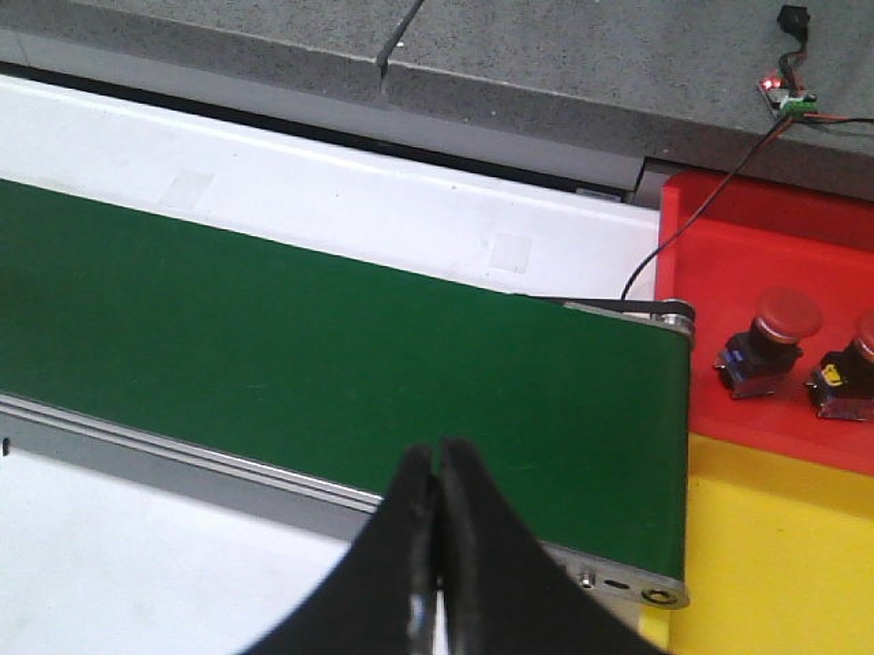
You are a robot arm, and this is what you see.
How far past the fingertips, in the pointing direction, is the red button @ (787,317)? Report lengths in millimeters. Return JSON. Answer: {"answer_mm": 272}
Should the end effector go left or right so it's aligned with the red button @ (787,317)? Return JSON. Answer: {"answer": "right"}
